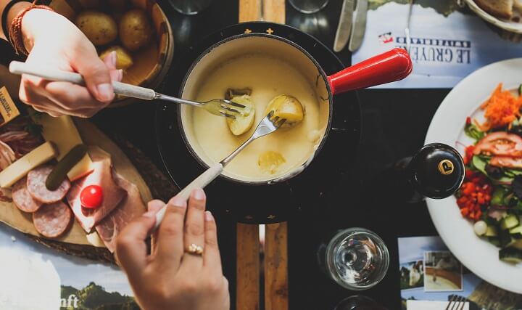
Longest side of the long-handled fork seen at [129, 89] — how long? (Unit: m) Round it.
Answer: 0.26 metres.
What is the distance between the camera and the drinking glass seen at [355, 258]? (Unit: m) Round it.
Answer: 0.85 metres.
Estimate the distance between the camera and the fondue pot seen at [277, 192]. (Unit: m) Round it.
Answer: 0.78 metres.
